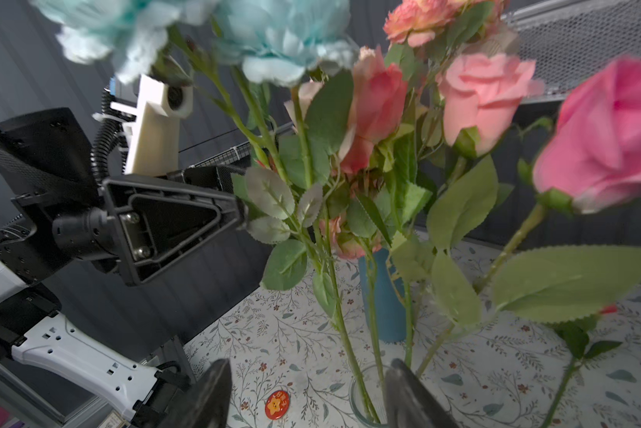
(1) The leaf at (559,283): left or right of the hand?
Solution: right
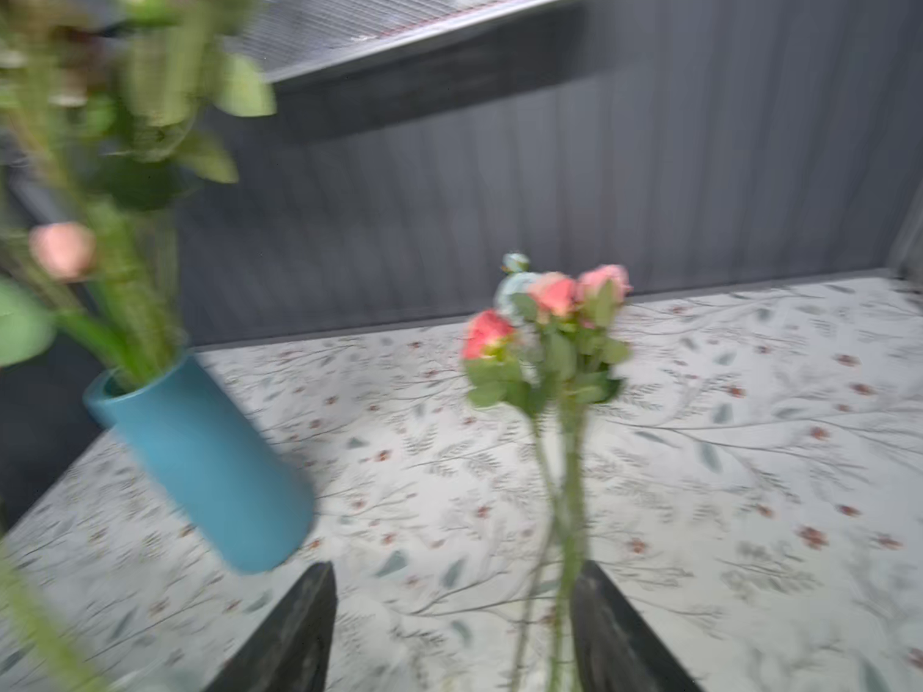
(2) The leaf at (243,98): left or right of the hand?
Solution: left
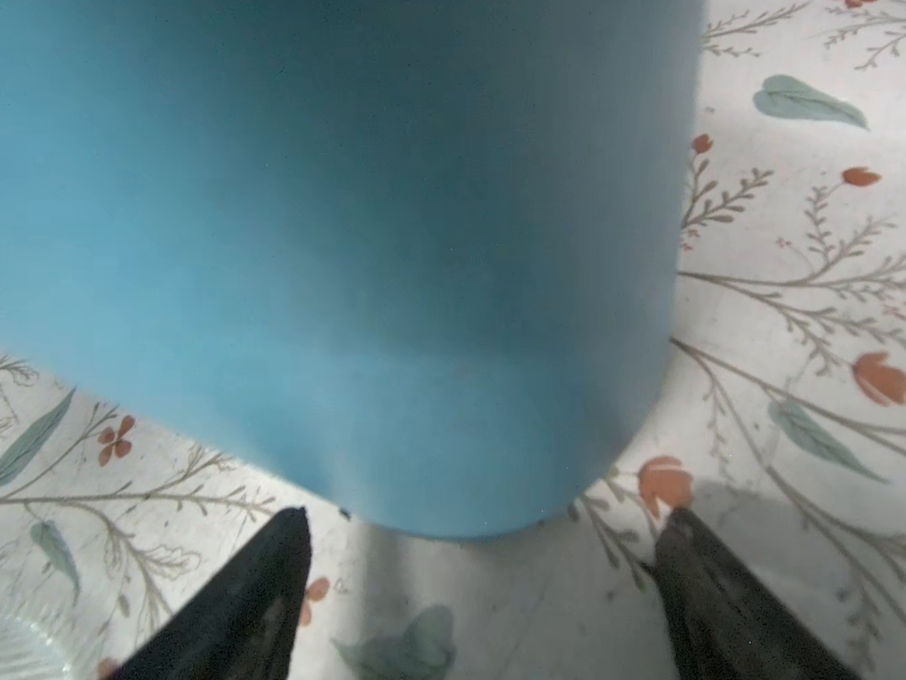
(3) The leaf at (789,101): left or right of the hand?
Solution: right
